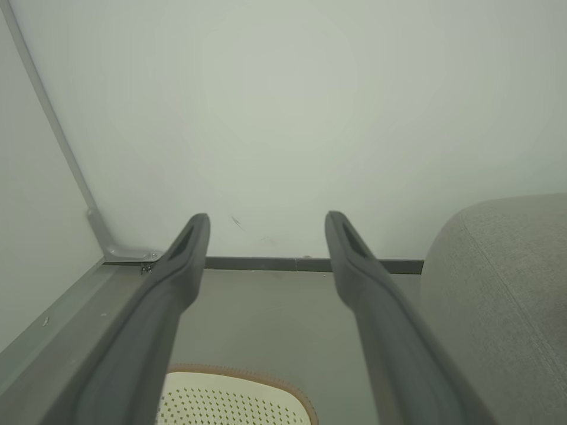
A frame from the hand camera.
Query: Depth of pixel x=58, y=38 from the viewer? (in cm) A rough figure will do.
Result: 74cm
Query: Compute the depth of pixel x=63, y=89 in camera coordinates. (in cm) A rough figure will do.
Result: 80cm
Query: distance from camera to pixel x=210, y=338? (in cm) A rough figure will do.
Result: 75cm
